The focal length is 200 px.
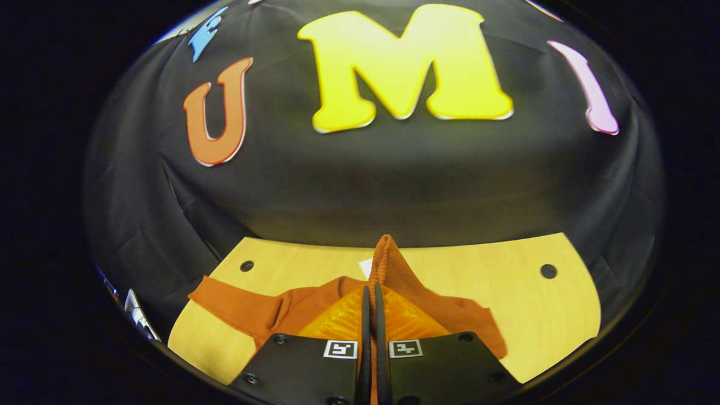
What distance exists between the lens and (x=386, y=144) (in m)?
0.301

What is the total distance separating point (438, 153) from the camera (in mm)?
291

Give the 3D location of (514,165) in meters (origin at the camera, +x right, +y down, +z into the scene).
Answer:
(0.278, -0.076, 0.269)

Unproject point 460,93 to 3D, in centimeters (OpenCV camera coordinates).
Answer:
(14.3, -18.0, 21.8)

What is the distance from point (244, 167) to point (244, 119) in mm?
124

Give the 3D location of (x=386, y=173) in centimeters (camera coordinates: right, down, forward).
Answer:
(4.4, -5.6, 32.8)

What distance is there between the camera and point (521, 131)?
22.6 cm

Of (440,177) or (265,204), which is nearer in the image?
(440,177)

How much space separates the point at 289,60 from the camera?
0.238m

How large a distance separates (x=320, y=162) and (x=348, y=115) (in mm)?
108

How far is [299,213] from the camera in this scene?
0.406 metres

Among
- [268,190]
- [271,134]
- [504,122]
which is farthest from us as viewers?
[268,190]

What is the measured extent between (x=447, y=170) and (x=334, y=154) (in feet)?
0.643

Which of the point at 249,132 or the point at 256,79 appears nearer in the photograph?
the point at 256,79

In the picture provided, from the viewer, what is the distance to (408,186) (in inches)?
13.07

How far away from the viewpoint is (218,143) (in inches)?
14.10

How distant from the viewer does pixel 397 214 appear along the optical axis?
36.2 centimetres

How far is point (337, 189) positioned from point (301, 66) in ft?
0.874

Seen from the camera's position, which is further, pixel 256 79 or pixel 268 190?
pixel 268 190

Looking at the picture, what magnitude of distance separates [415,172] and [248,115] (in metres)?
0.348

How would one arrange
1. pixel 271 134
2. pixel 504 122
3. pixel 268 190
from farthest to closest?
1. pixel 268 190
2. pixel 271 134
3. pixel 504 122

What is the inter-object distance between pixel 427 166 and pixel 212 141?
486mm

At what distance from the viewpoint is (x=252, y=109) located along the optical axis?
0.997ft
